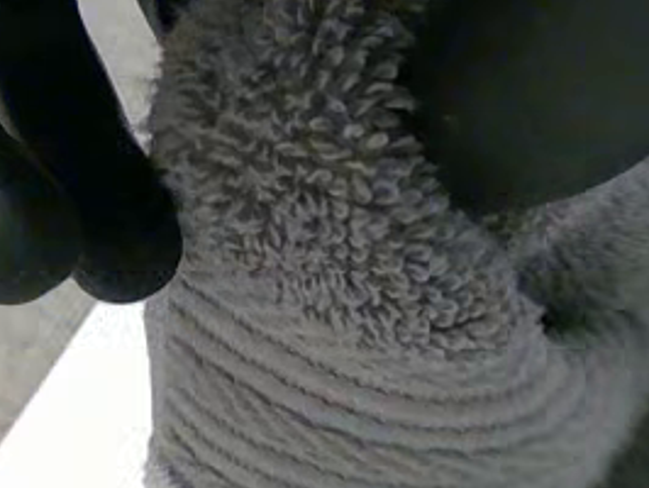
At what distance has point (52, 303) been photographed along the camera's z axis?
703 millimetres

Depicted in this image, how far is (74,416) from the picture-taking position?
581 millimetres

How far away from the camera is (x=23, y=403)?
0.699 metres

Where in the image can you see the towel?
[396,430]

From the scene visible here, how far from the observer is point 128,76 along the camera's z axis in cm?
71.3
